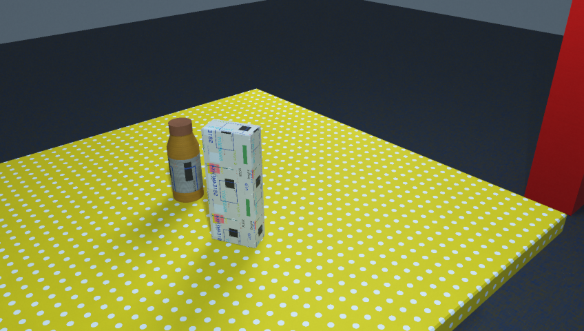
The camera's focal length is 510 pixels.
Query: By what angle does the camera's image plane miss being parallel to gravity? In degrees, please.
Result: 28
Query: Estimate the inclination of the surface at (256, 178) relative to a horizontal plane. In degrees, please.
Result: 90
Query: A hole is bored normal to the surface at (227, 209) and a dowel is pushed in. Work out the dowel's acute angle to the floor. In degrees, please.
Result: 0
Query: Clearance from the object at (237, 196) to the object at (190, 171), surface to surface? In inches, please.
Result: 2.9
